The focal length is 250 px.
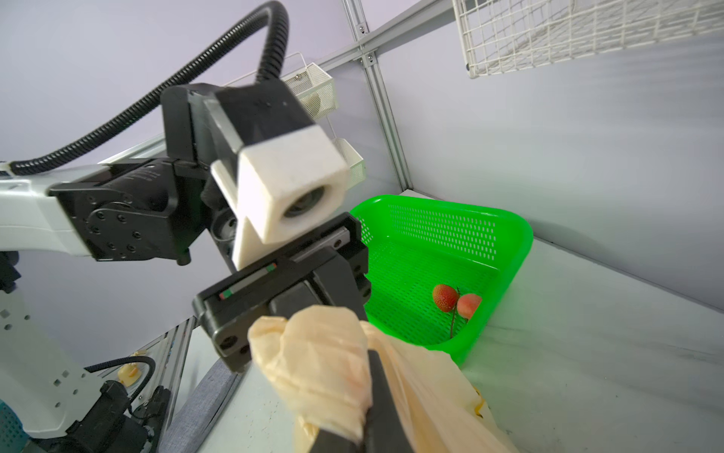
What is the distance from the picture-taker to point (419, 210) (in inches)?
20.71

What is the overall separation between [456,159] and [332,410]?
0.59 m

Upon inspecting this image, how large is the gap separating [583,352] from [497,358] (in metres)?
0.09

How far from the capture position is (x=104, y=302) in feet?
2.02

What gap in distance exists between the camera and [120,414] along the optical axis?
1.236 ft

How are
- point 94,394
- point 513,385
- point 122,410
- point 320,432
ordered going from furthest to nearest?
point 122,410 > point 94,394 > point 513,385 > point 320,432

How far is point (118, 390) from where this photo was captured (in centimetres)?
38.3

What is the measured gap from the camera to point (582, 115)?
1.074 feet

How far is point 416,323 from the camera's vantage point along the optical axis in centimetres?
41.3

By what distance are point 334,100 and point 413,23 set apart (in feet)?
0.65

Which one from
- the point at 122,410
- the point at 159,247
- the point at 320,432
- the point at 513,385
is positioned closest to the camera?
the point at 320,432

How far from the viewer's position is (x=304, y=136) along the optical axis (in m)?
0.08

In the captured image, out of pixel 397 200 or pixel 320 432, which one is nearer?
pixel 320 432

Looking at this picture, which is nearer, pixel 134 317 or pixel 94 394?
pixel 94 394

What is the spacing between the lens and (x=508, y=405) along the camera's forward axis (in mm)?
291

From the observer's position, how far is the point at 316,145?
78 mm

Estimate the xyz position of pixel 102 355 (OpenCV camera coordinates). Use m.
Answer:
(-0.653, 0.327, 0.649)

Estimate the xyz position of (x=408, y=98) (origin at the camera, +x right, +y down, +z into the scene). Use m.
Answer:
(0.127, -0.278, 0.625)

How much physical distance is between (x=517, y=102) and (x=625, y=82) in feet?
0.42

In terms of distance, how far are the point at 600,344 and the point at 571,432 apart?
0.11 meters

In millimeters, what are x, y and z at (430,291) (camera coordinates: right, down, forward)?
(130, 120, 451)

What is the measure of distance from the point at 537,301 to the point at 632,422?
144 millimetres

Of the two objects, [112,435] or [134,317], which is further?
[134,317]
